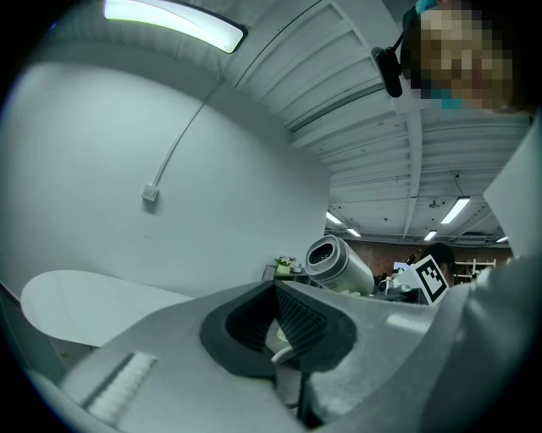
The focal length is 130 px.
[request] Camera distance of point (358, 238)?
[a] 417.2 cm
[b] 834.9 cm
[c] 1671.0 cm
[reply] [a] 417.2 cm
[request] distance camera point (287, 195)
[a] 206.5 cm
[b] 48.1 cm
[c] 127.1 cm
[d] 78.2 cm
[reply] [c] 127.1 cm
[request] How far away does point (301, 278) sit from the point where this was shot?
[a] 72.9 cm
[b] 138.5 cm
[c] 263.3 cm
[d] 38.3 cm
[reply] [b] 138.5 cm
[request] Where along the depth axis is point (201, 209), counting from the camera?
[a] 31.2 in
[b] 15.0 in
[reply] [a] 31.2 in
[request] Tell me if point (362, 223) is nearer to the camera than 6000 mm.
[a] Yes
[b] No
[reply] [a] Yes
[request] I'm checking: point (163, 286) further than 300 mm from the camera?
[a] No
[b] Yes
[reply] [b] Yes
